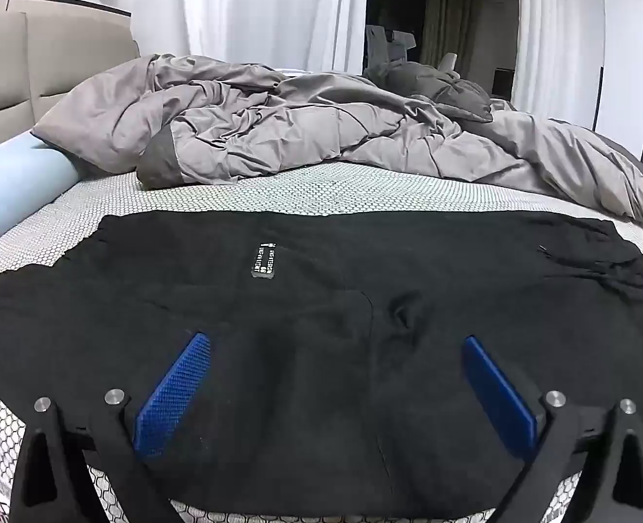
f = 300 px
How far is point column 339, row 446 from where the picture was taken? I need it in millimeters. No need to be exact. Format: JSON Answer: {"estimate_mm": 159}
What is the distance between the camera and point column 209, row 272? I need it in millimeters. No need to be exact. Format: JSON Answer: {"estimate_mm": 329}
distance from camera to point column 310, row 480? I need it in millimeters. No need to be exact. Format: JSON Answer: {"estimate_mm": 139}
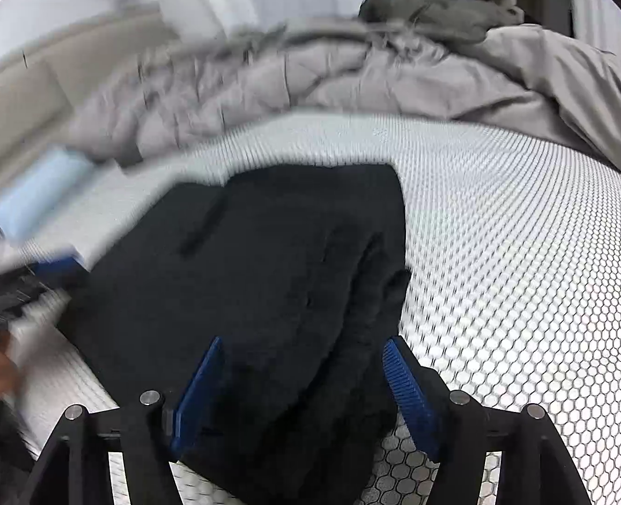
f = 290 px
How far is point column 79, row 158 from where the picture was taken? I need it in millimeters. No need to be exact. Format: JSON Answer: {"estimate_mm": 661}
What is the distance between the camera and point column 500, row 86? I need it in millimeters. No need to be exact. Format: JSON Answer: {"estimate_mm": 356}
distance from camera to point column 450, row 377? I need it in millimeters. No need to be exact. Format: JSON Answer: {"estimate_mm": 152}
